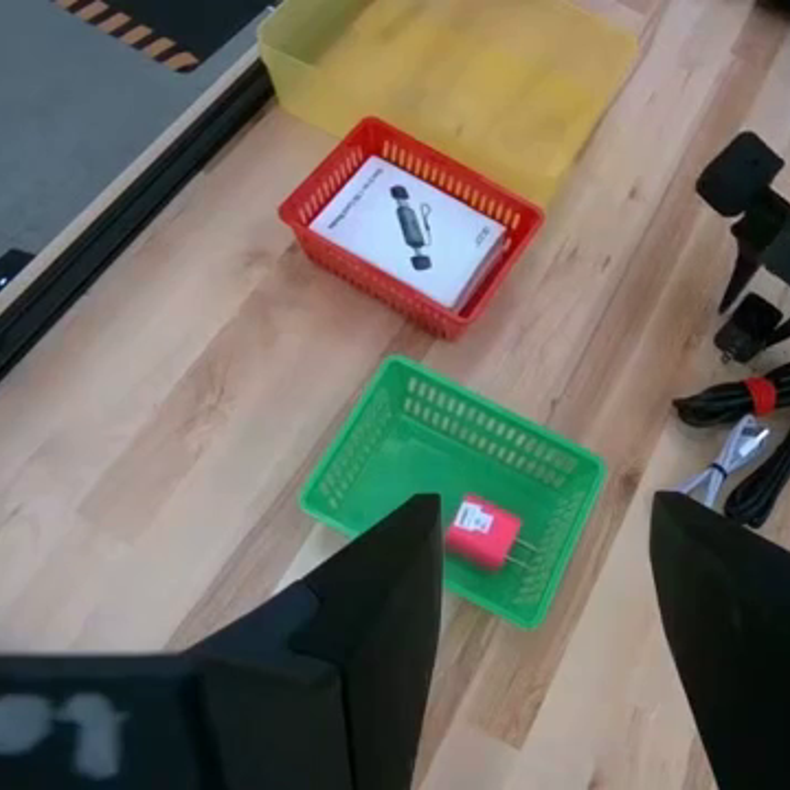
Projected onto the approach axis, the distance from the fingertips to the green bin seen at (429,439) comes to 35 cm.
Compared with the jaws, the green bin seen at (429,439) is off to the left.
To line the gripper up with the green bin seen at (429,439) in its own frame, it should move 5 cm to the left and 13 cm down.
